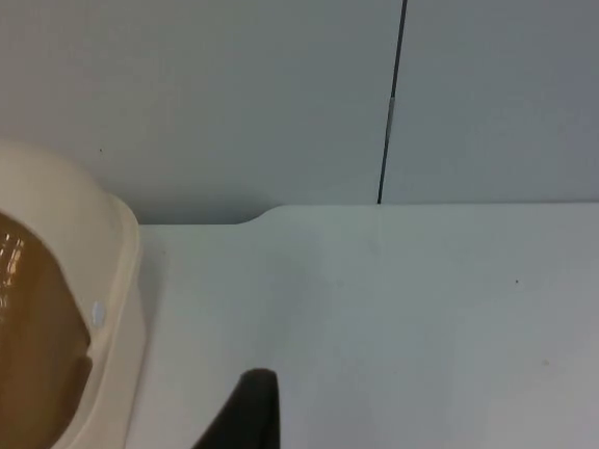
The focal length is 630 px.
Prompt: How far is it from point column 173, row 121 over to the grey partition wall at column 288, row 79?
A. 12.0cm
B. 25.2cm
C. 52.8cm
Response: A

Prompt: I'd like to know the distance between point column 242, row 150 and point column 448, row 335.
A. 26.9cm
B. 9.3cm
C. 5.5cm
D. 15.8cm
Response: A

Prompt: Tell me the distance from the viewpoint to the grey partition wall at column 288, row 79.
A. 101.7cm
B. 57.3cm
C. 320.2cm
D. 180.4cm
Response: B

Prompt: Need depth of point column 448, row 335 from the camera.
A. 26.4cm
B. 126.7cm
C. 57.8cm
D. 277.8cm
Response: C

